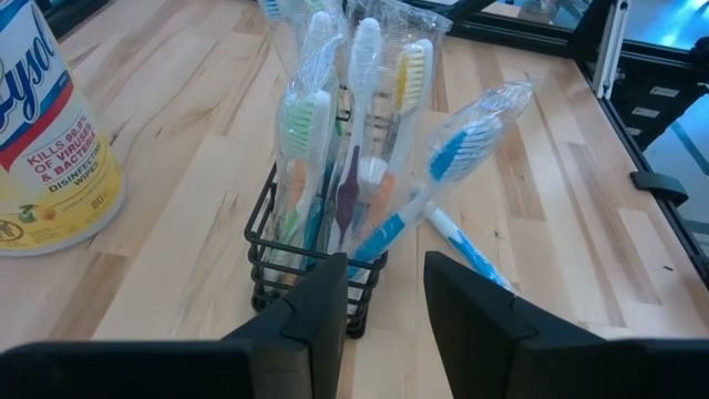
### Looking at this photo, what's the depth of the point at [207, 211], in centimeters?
31 cm

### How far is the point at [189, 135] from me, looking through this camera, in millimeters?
364 mm

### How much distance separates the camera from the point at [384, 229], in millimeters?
174 mm

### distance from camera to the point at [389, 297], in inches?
11 in

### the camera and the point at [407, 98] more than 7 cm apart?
yep

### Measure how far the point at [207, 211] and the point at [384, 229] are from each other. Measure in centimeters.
20 cm

